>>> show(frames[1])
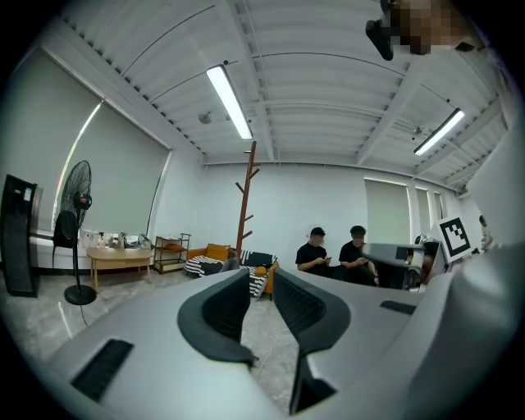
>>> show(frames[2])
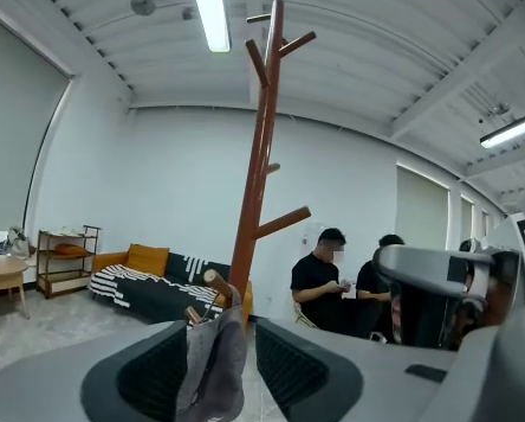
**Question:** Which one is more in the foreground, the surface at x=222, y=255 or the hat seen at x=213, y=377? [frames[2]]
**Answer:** The hat seen at x=213, y=377.

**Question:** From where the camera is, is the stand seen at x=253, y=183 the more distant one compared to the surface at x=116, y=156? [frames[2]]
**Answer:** No.

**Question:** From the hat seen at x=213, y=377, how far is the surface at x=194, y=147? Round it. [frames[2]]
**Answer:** It's about 8 feet.

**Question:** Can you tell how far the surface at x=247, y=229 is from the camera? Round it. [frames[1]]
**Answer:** 8 feet.

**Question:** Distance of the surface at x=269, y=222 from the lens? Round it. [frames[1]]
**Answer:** The camera is 8 feet from the surface at x=269, y=222.

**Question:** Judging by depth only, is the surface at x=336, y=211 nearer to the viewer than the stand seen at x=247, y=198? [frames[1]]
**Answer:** No.

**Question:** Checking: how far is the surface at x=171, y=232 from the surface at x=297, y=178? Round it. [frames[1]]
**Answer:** It comes to 10 feet.

